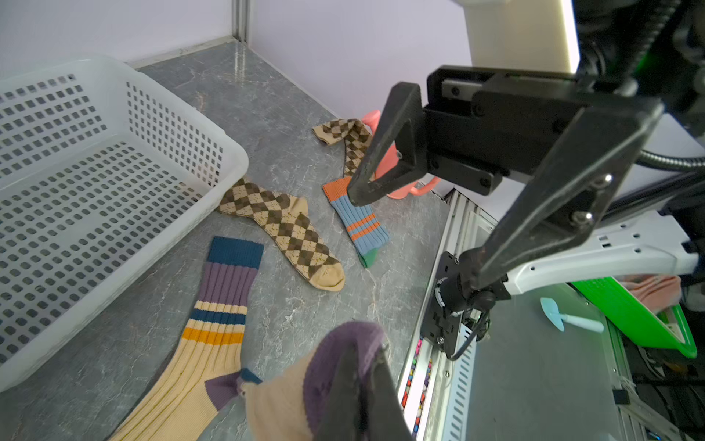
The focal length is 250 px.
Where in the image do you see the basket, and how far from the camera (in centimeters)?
(171, 126), 36.9 centimeters

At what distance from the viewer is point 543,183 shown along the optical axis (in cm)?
8.4

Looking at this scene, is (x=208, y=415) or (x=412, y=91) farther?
(x=208, y=415)

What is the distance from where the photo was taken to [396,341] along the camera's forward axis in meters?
0.420

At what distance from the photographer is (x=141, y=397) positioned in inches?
10.83

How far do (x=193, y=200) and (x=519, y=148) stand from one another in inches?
17.07

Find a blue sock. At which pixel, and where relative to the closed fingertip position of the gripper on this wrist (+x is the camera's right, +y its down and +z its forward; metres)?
[358,222], offset (0.006, -0.042, 0.403)

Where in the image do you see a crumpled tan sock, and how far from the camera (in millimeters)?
(347, 141), 616 millimeters

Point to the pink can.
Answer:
[372,117]

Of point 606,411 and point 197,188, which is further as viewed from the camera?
point 606,411

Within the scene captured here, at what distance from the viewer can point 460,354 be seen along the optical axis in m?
0.437

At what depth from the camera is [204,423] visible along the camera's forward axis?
11.05 inches

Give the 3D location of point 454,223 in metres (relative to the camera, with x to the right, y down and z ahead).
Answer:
(0.254, 0.016, 0.635)

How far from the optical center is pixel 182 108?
350mm

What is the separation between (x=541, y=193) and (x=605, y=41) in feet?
0.419

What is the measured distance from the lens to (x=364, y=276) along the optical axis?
0.457 metres

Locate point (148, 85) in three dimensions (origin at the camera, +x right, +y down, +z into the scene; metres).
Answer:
(-0.290, -0.173, 0.346)

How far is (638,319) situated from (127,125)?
1.191 meters

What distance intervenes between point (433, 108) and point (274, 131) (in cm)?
46.9

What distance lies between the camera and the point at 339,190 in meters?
0.517

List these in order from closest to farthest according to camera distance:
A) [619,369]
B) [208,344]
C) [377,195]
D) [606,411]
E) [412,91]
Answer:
[412,91], [377,195], [208,344], [606,411], [619,369]
